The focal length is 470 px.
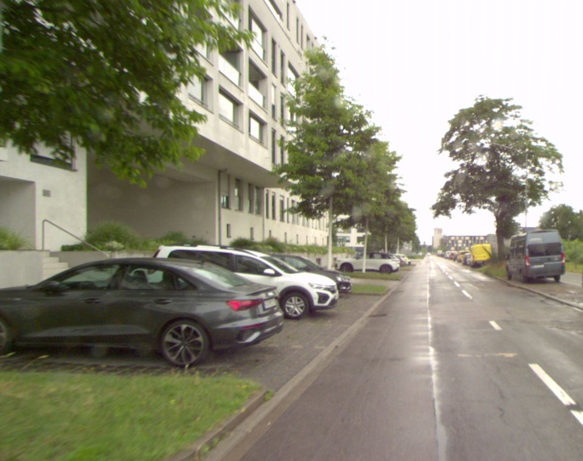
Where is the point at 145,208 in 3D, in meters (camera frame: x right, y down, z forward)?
(-8.22, -1.25, 32.39)

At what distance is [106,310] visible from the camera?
6.94 meters

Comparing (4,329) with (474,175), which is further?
(474,175)

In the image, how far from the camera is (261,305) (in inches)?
282

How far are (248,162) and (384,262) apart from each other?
1098 centimetres

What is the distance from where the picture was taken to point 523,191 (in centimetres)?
3019

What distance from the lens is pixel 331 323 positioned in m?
11.4

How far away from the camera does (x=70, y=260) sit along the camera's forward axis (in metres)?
17.3

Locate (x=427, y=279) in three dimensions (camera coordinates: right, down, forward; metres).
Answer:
(8.17, 2.95, 26.87)

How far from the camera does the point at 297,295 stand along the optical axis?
1111cm

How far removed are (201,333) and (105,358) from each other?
1341mm

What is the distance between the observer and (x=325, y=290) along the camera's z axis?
446 inches

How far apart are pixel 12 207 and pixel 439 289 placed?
16.0 metres

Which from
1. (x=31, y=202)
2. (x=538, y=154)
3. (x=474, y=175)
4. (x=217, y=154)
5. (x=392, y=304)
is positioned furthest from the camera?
(x=474, y=175)

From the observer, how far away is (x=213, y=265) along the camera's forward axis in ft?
38.9

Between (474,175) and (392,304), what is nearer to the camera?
(392,304)

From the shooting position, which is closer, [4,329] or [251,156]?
[4,329]

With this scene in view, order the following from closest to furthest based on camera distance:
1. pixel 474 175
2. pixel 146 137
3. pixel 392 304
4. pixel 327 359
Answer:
pixel 146 137
pixel 327 359
pixel 392 304
pixel 474 175

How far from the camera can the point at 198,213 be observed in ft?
103

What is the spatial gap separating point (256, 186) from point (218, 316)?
31.3 metres

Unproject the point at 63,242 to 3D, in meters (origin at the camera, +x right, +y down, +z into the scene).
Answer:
(-7.29, 0.48, 18.81)

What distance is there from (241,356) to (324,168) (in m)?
13.8

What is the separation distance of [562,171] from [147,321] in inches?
1249
